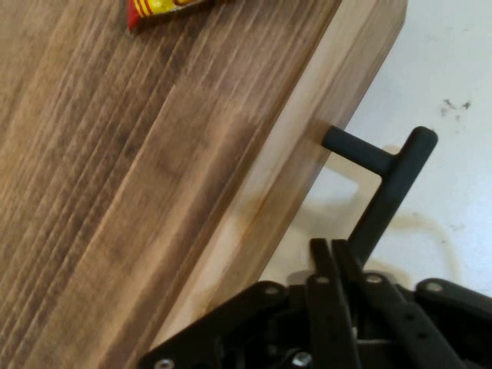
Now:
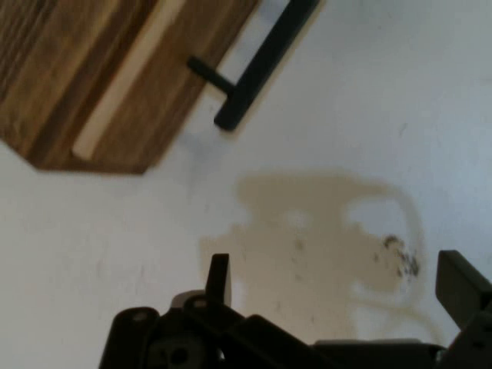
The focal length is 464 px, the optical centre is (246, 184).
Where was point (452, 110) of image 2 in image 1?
out of view
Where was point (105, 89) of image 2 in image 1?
out of view
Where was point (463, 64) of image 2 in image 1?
out of view
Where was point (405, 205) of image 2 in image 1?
out of view
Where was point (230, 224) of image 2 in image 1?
out of view
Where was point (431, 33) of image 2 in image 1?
out of view
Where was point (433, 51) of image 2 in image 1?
out of view
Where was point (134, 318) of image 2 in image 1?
on the gripper
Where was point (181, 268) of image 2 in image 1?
out of view
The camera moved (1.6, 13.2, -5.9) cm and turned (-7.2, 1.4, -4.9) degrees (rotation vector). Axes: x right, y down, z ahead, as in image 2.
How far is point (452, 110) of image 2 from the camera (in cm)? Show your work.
Match in image 1: out of view, so can't triangulate
Depth by eye ≈ 36.0 cm
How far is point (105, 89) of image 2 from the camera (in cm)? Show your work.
Match in image 1: out of view, so can't triangulate
Depth by eye ≈ 30.0 cm
